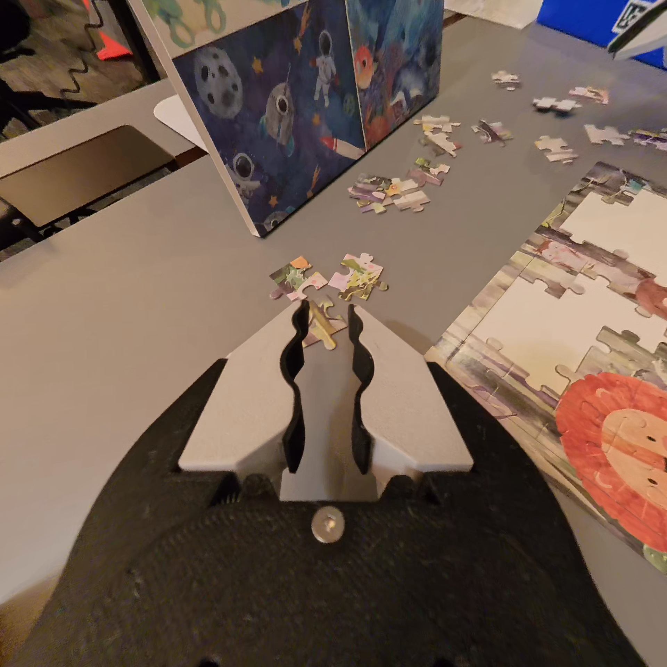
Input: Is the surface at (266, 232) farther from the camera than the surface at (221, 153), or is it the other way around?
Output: The surface at (266, 232).
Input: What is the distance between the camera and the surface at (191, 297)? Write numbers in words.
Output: Twenty-one centimetres.
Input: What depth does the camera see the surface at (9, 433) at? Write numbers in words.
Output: Sixteen centimetres.
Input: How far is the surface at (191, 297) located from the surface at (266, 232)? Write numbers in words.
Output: Eight centimetres.
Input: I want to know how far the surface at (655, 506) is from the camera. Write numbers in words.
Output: Fourteen centimetres.
